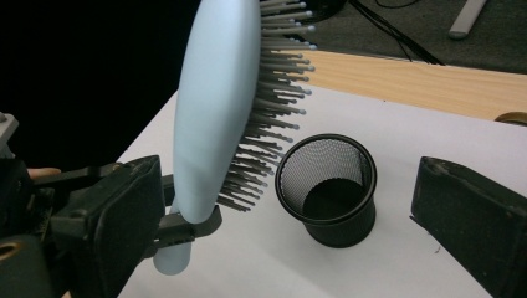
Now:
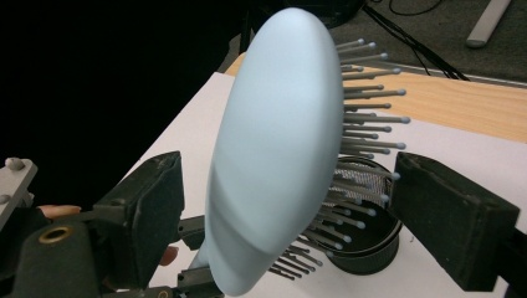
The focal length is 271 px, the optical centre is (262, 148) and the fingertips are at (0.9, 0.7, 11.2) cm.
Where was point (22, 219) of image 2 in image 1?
[4, 171]
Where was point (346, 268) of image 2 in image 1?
[321, 240]
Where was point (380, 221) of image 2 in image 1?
[351, 192]
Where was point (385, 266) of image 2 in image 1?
[362, 239]
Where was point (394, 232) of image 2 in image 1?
[364, 201]
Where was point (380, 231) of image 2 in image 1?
[350, 201]
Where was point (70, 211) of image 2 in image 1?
[49, 173]
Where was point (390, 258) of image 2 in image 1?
[366, 232]
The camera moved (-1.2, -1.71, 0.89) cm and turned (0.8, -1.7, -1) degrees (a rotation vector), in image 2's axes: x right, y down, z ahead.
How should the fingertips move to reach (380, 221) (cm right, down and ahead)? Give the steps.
Same point in image 1: (351, 192)
Lens distortion: small
With the camera's turn undone = (351, 192) rotated by (-0.8, 1.7, 1) degrees = (359, 198)
Shift in y = 198 − 221 = -23 px
Pixels from centre = 198 − 148 = 50 px
Depth = (focal length × move down − pixels from centre × move ahead) ÷ shift = (271 × (-1.71) − 50 × 0.89) ÷ (-23) = (-463.41 − 44.5) ÷ (-23) = -507.91 ÷ (-23) = 22.1 cm
Right of the camera = (x − centre x) × depth ÷ focal length = (380 − 262) × 22.1 ÷ 271 = 9.6 cm
Down from the camera = (y − centre y) × depth ÷ focal length = (221 − 148) × 22.1 ÷ 271 = 6.0 cm
Offset = (right, down, depth) − fingertips = (9.6, 6.0, 22.1) − (0.9, 0.7, 11.2) = (8.7, 5.3, 10.9) cm
Between the fingers? no
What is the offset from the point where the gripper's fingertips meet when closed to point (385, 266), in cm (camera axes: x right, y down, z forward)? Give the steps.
Same point in image 1: (362, 239)
Lens distortion: small
With the camera's turn undone = (362, 239) rotated by (-0.8, 1.7, 1) degrees = (370, 246)
Shift in y = 246 − 266 = -20 px
Pixels from centre = 246 − 148 = 98 px
Depth = (focal length × move down − pixels from centre × move ahead) ÷ shift = (271 × (-1.71) − 98 × 0.89) ÷ (-20) = (-463.41 − 87.22) ÷ (-20) = -550.63 ÷ (-20) = 27.5 cm
Right of the camera ≈ 12.6 cm
Down from the camera ≈ 12.1 cm
Offset = (right, down, depth) − fingertips = (12.6, 12.1, 27.5) − (0.9, 0.7, 11.2) = (11.7, 11.4, 16.3) cm
Between the fingers? no
